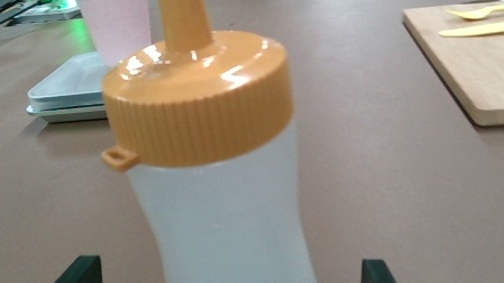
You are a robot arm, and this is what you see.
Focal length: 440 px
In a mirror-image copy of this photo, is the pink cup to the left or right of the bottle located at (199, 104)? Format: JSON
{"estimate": "right"}
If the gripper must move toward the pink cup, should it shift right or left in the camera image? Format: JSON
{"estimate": "left"}
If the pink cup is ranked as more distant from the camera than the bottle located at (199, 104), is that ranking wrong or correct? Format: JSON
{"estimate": "correct"}
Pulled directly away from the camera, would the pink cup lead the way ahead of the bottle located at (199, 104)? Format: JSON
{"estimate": "yes"}
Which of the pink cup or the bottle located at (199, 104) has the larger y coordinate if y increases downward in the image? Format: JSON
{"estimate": "the bottle"}
